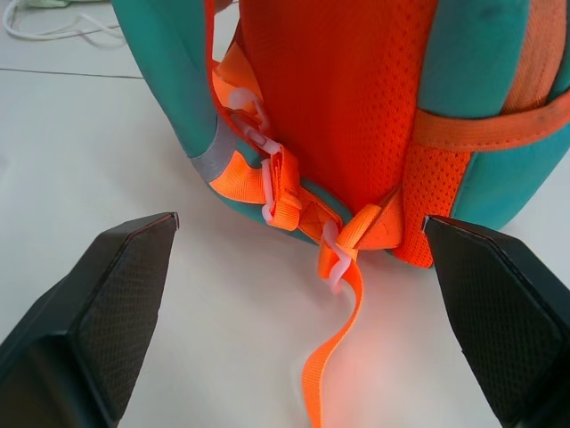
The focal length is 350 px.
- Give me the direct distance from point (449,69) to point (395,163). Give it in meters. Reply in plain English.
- Point (449,69) and point (395,163) sit about 0.039 meters from each other.
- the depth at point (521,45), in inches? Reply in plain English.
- From the lens, point (521,45) is about 3.6 inches away.
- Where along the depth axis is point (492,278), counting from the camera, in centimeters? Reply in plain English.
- Point (492,278) has a depth from the camera of 6.9 centimeters.
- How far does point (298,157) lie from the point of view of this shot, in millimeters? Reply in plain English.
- Looking through the camera, point (298,157) is about 186 millimeters away.
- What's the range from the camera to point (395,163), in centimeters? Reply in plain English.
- From the lens, point (395,163) is about 13.1 centimeters away.
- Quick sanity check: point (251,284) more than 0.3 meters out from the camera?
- No.
